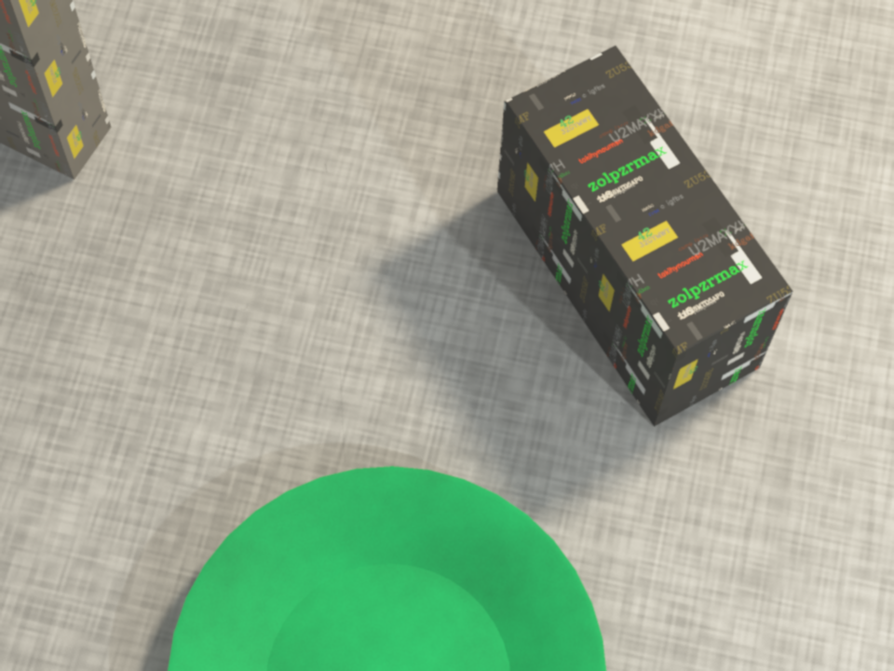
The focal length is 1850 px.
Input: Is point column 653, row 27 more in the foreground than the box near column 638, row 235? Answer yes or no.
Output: No
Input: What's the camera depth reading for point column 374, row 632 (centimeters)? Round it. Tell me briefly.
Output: Approximately 89 centimetres.
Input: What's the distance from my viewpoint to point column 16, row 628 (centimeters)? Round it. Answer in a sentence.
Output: It's 90 centimetres away.
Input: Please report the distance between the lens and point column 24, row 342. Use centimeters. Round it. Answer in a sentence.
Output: It's about 96 centimetres away.
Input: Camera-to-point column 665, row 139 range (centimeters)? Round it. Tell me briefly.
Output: 90 centimetres or so.
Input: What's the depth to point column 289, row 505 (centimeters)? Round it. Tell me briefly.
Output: Depth: 90 centimetres.
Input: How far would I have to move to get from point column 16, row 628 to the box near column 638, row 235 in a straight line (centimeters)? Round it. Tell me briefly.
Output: Somewhere around 35 centimetres.
